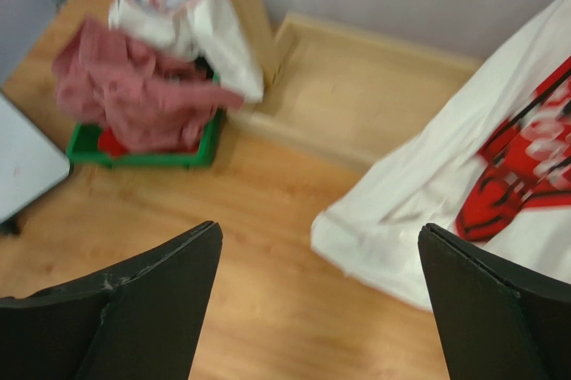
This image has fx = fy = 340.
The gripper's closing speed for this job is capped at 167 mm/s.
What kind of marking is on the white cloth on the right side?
It has a large, bold red printed design.
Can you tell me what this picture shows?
A blurry view past two dark gripper fingers shows a wooden surface with a white and red cloth, a green container holding pinkish-red fabric, and a light tan tray or box.
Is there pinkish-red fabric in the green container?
Yes, a crumpled pinkish-red fabric is in the green container.
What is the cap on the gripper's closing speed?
167 mm/s
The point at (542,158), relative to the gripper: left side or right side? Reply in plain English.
With respect to the fingers, the point at (542,158) is located on the right.
